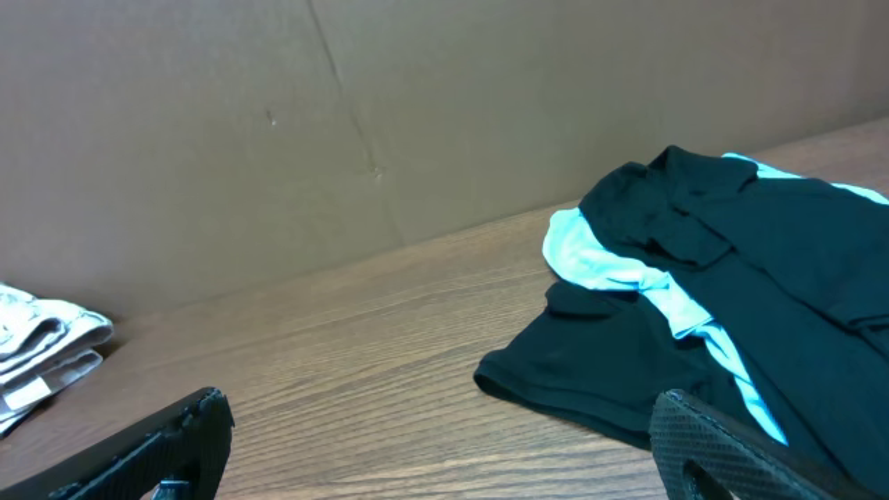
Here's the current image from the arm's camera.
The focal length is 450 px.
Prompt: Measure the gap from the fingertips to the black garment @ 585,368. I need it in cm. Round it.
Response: 26 cm.

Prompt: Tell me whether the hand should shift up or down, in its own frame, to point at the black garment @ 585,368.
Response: Down.

